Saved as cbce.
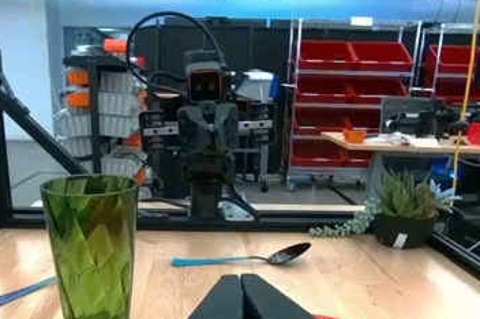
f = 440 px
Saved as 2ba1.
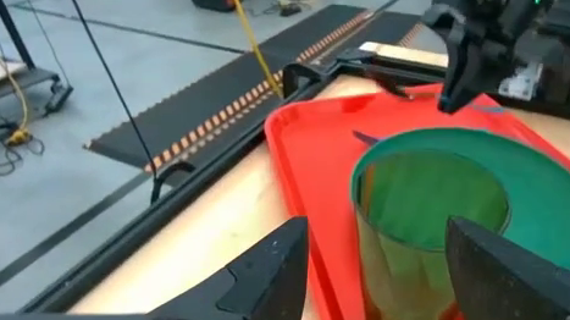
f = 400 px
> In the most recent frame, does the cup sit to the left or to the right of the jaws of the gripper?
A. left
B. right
B
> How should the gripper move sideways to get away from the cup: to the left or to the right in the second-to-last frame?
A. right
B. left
A
